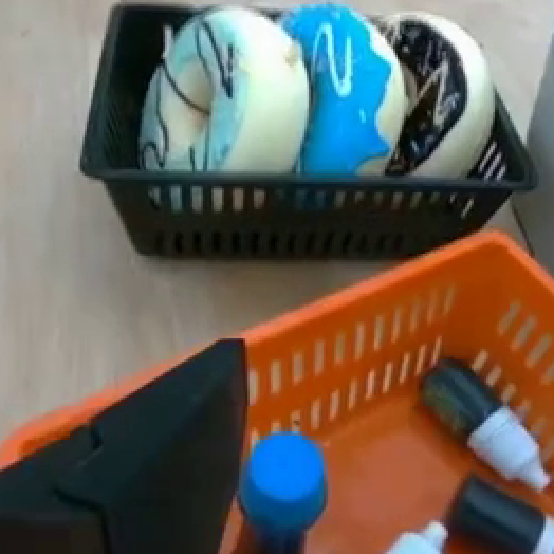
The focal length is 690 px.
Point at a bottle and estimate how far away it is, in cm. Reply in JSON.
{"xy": [459, 400], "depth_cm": 21.1}
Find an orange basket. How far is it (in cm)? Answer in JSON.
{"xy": [470, 305], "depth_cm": 21.3}
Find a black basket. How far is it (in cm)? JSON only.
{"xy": [197, 214], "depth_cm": 22.8}
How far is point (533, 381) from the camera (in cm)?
20.6
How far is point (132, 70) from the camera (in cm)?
27.2
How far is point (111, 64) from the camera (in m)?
0.246
